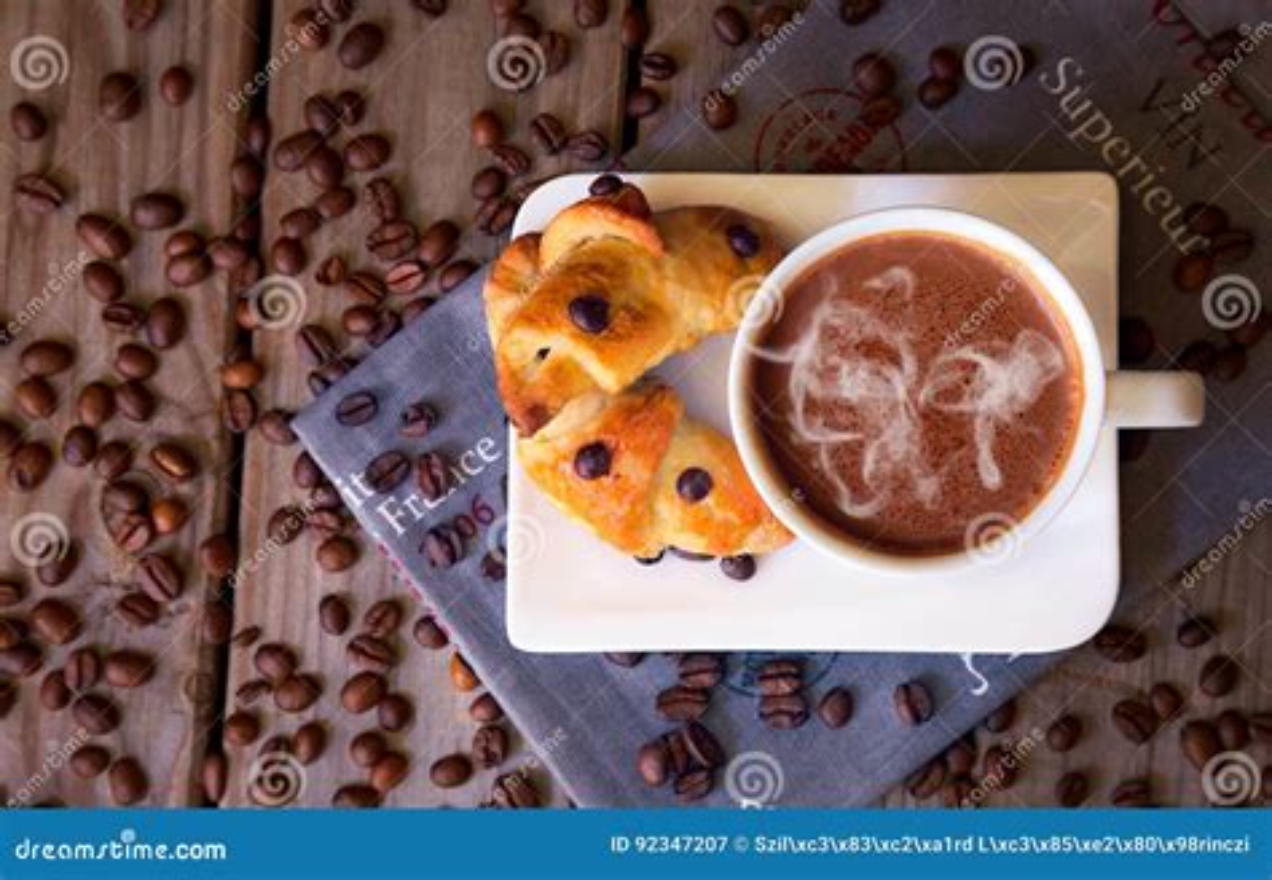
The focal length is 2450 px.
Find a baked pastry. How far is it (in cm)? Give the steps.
Position in the image: (615, 296)
Edges: (495, 355), (766, 224)
Span in pixels = √((766 - 495)² + (355 - 224)²) = 301 px
Actual span ≈ 7.3 cm
Depth = focal length × actual span / span in pixels = 2450 × 7.3 / 301 = 59.4 cm
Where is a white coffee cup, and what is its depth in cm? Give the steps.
Position in the image: (1064, 299)
Edges: (731, 390), (1198, 379)
Span in pixels = √((1198 - 731)² + (390 - 379)²) = 467 px
Actual span ≈ 10.7 cm
Depth = focal length × actual span / span in pixels = 2450 × 10.7 / 467 = 56.1 cm
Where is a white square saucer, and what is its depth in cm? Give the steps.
Position in the image: (798, 575)
Edges: (530, 650), (1115, 296)
Span in pixels = √((1115 - 530)² + (650 - 296)²) = 684 px
Actual span ≈ 17.3 cm
Depth = focal length × actual span / span in pixels = 2450 × 17.3 / 684 = 62.0 cm
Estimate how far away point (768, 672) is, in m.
0.653
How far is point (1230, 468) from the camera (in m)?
0.647
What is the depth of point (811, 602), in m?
0.620
